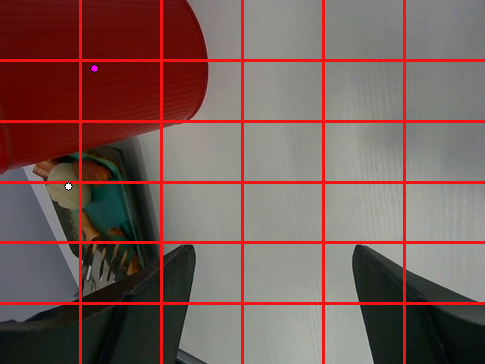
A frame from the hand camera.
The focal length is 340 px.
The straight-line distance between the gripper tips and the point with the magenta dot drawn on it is 5.5 inches.
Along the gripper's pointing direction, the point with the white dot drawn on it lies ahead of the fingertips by 7.6 inches.
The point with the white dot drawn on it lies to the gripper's left.
